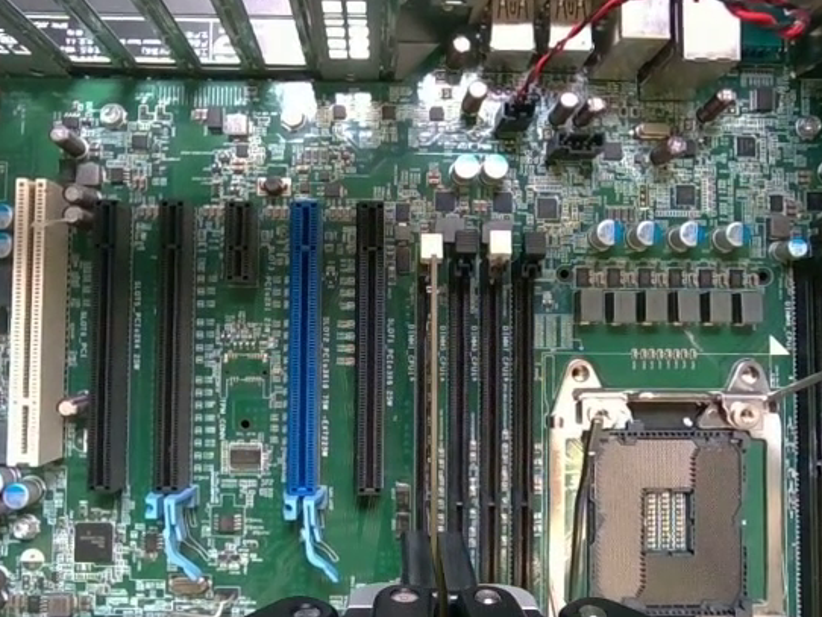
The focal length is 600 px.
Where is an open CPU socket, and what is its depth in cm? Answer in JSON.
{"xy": [671, 517], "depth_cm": 19.1}
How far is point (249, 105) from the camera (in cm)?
19.5
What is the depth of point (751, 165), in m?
0.198
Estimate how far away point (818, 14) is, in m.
0.186
